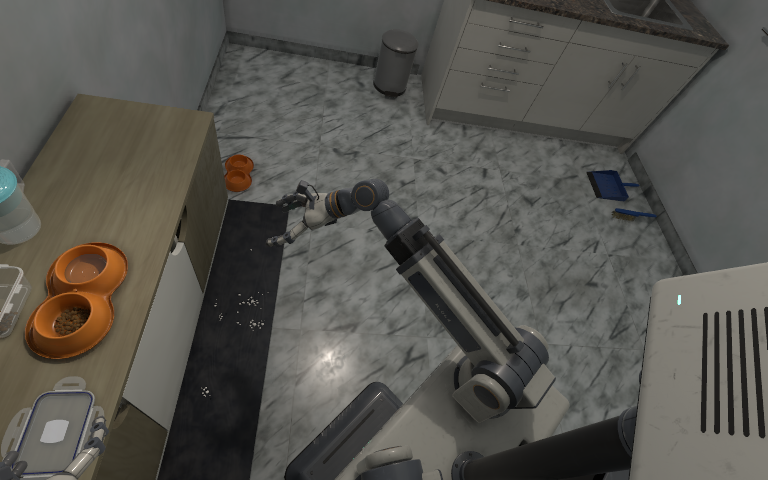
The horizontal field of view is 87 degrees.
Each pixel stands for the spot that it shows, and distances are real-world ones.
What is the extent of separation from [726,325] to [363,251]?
188.3 centimetres

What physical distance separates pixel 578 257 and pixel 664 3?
169.8cm

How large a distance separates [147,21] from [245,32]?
4.482 ft

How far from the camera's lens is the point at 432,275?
793 millimetres

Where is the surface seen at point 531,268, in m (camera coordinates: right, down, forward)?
(0.842, 0.163, 2.331)

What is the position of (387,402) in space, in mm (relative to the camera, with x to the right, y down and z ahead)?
(13, 602, 1514)

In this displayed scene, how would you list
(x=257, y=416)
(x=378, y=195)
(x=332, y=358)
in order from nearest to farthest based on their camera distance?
1. (x=378, y=195)
2. (x=257, y=416)
3. (x=332, y=358)

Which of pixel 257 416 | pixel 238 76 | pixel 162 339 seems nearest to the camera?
pixel 162 339

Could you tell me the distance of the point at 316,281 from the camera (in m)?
2.021

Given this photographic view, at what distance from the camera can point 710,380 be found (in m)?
0.309

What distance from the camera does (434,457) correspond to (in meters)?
0.830

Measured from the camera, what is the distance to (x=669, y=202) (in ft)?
8.855

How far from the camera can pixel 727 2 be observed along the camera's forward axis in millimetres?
2434

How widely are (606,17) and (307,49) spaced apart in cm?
193.5

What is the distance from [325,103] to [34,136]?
1900mm

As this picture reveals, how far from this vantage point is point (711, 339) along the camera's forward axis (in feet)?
1.083

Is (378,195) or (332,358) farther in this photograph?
(332,358)

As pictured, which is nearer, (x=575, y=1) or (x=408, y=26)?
(x=575, y=1)

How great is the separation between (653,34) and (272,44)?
7.948ft

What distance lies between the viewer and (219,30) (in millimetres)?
2698

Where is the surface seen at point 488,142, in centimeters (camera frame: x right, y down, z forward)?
(73.8, -68.8, 288.5)

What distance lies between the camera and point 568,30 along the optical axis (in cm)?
231.2

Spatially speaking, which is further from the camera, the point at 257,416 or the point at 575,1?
the point at 575,1
